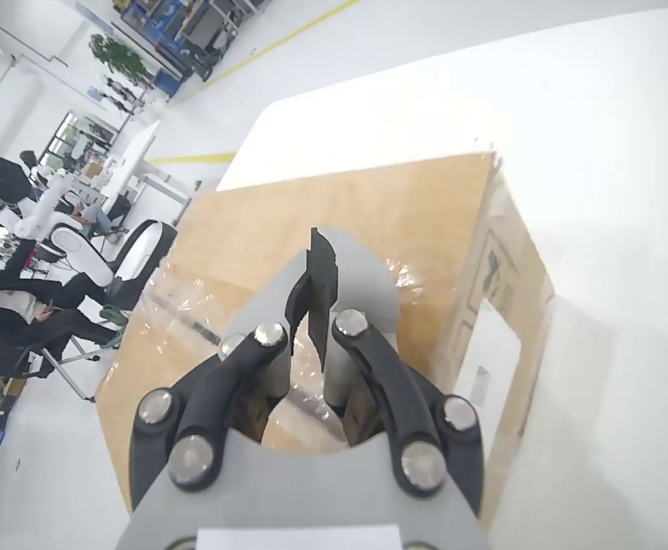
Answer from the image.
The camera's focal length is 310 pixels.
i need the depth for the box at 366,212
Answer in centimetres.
Roughly 16.0 cm.

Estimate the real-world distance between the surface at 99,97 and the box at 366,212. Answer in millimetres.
Roughly 7391 mm.

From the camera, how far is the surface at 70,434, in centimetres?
Roughly 223.1 cm.

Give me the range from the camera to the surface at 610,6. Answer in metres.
Roughly 0.902 m.

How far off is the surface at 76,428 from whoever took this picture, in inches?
Roughly 86.8 in.

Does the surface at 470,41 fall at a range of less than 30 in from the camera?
No.

